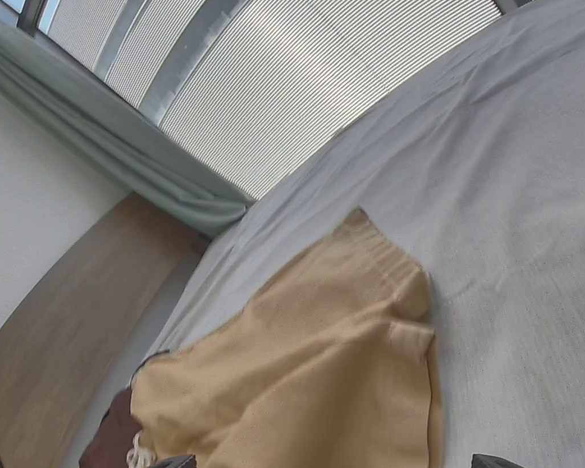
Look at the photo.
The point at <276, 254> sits 513 mm from the camera.
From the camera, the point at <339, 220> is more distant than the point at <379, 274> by 186 mm.
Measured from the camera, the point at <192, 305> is 771 mm away.
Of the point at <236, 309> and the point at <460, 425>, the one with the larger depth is the point at <236, 309>.
